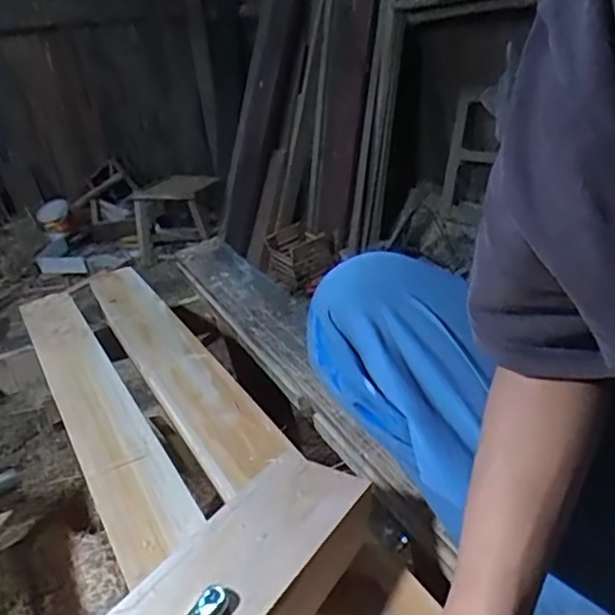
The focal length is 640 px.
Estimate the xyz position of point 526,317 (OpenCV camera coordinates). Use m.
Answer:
(0.129, 0.006, 0.377)

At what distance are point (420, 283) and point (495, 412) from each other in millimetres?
110

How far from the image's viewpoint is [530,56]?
0.286m

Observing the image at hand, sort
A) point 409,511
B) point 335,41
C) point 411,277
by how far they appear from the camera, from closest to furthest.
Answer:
point 411,277 < point 409,511 < point 335,41

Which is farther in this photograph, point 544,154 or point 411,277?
point 411,277

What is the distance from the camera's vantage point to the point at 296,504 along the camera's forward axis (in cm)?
66.4

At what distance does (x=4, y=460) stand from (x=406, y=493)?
1456mm

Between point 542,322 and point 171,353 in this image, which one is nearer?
point 542,322

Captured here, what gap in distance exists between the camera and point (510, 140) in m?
0.312

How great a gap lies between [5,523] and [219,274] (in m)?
0.809

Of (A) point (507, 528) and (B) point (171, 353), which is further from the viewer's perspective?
(B) point (171, 353)

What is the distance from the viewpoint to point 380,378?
0.457 metres

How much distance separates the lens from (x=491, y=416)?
0.408 metres

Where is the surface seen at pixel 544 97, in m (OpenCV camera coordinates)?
(0.104, -0.092, 0.281)

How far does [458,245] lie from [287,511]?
184.7cm

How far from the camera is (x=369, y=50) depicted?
6.916 feet

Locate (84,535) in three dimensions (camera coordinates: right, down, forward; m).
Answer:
(-0.395, 0.403, 1.134)

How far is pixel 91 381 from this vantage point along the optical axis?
110.6 centimetres

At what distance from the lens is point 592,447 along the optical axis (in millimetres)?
388

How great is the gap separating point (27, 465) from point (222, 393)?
109.9cm

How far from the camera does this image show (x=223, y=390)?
3.457 feet

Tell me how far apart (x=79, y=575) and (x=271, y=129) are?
178.7 cm

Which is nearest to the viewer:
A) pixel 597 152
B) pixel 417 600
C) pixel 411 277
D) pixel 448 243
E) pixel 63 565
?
pixel 597 152
